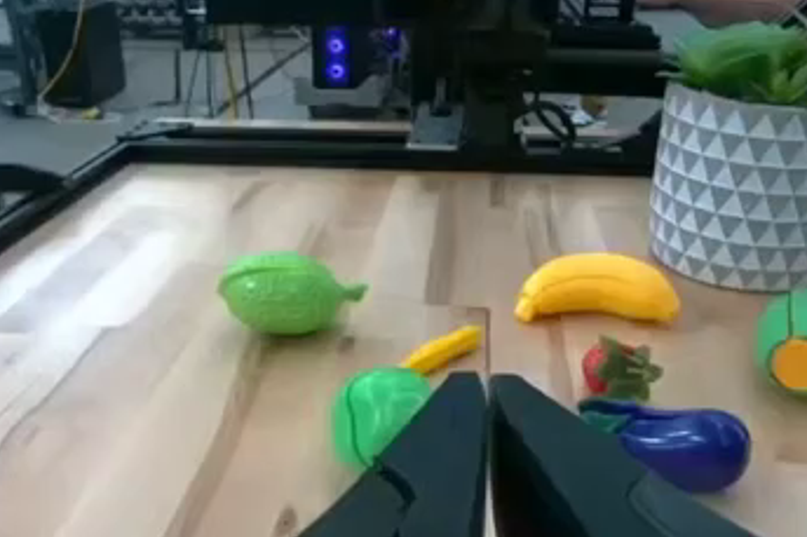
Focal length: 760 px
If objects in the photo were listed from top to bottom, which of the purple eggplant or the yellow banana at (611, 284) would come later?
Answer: the purple eggplant
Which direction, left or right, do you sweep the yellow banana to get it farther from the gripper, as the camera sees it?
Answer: right
